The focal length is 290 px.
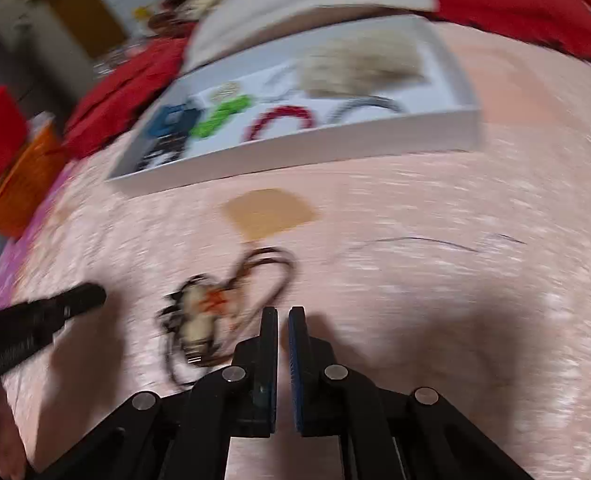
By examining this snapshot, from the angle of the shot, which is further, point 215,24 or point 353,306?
point 215,24

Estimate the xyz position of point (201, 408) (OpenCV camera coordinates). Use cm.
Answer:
(-2.3, 4.3, 6.2)

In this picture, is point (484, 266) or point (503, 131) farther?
point (503, 131)

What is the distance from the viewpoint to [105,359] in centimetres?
16.6

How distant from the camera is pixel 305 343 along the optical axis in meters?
0.09

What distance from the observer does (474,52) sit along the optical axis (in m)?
0.21

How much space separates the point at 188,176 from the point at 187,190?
14 mm

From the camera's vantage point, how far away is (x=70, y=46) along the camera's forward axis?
93.8 cm

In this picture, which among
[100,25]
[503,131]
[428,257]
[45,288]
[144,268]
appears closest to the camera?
[428,257]

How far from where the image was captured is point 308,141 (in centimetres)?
17.5

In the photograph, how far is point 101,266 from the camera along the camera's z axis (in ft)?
0.74

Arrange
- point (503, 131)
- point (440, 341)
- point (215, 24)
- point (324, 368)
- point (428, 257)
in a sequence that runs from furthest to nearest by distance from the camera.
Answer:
point (215, 24) → point (503, 131) → point (428, 257) → point (440, 341) → point (324, 368)

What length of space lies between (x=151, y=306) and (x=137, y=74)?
0.42m

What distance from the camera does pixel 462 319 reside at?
0.11 meters

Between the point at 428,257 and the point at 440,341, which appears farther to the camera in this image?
the point at 428,257

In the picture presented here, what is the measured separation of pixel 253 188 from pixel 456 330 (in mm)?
159

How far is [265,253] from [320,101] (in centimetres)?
14.8

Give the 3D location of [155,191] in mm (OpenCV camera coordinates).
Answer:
(-135, -47, 255)

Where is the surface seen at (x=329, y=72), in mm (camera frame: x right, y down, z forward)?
(30, -138, 208)

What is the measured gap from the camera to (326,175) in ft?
0.61

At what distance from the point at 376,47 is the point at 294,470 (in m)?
0.28

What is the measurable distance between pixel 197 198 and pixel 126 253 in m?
0.08

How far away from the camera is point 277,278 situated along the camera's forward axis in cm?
15.7
